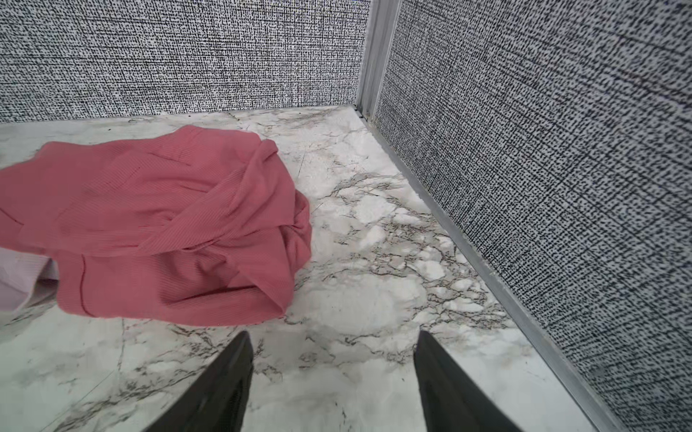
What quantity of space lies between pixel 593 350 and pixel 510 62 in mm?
288

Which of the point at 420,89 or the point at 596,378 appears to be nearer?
the point at 596,378

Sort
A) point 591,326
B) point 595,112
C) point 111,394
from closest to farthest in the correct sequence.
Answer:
point 111,394, point 595,112, point 591,326

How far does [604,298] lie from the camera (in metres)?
0.223

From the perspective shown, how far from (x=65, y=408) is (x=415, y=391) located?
0.239 metres

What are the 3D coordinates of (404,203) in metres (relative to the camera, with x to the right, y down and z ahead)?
(0.090, -0.005, 0.321)

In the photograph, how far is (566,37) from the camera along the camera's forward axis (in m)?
0.217

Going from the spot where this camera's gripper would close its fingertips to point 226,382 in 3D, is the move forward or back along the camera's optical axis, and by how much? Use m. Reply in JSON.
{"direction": "back", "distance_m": 0.023}

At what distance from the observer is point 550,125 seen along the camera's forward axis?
0.239 m

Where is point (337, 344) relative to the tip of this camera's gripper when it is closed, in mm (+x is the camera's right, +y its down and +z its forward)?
(2, 56, 107)

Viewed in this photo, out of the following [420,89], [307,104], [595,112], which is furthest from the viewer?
[307,104]

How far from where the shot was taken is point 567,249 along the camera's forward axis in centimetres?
24.4

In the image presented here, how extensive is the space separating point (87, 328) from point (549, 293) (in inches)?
17.11

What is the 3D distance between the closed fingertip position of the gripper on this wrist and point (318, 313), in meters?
0.129

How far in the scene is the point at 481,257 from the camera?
1.105ft

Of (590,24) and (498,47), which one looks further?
(498,47)

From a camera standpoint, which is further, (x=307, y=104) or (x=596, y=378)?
(x=307, y=104)

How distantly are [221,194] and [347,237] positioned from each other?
0.455 feet

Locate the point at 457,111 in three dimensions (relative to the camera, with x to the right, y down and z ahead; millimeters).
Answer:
(169, -126, 338)

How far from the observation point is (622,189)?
20.1 centimetres

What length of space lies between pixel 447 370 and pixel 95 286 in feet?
0.759

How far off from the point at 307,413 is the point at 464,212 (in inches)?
12.09

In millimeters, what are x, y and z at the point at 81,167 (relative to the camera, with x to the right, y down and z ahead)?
(-192, -28, 182)

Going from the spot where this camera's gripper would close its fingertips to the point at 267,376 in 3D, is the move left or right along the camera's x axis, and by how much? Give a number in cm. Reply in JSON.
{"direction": "left", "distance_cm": 5.1}

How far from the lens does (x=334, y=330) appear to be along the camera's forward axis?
0.208 meters

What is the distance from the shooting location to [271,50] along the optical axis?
0.419 m

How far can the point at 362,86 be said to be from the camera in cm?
50.7
